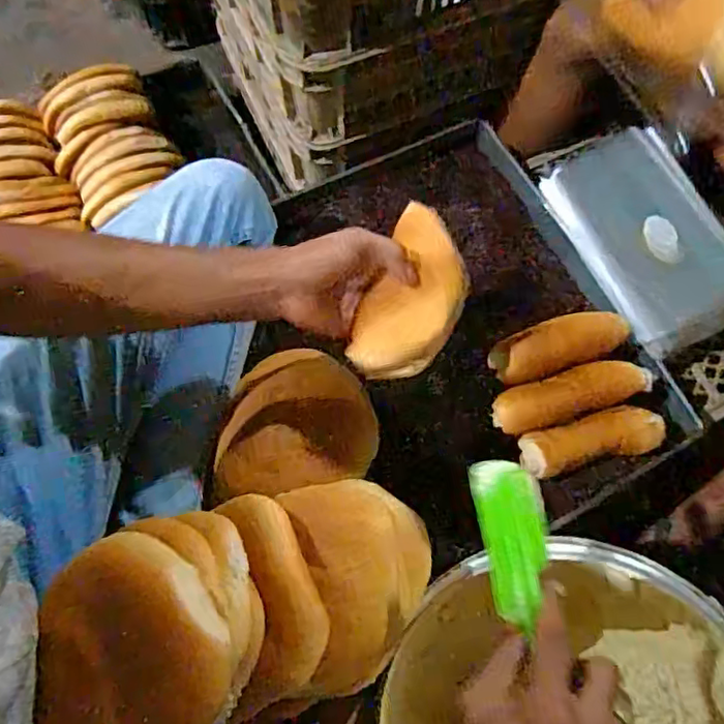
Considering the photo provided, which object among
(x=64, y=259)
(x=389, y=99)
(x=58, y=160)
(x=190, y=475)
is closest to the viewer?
(x=64, y=259)

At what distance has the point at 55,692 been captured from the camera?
0.395 metres

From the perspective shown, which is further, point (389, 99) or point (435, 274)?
point (389, 99)

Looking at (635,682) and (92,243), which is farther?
(635,682)

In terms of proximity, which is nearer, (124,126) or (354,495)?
(354,495)

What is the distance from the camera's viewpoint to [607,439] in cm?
62.0

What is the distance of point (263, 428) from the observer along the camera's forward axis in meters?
0.578

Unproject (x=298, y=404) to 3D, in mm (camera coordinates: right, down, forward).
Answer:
(-59, 40, 591)

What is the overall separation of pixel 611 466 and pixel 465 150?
0.397 metres

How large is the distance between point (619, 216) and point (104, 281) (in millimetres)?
538

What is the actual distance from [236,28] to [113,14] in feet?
1.486

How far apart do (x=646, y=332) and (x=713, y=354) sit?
151 mm

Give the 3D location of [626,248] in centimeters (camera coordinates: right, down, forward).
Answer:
(28.9, -12.4, 70.0)

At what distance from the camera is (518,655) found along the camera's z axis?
37.8 cm

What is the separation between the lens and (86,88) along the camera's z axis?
972 millimetres

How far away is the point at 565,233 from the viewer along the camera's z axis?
73.0cm

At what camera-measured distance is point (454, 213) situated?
76.8 centimetres

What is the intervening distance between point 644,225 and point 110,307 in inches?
21.63

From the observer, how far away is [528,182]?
0.749 metres

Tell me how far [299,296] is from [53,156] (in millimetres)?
670

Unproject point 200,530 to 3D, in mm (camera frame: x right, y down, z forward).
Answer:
(-107, 111, 422)

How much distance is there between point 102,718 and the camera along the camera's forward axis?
395mm

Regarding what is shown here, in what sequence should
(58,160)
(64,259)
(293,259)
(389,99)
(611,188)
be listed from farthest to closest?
(58,160)
(389,99)
(611,188)
(293,259)
(64,259)
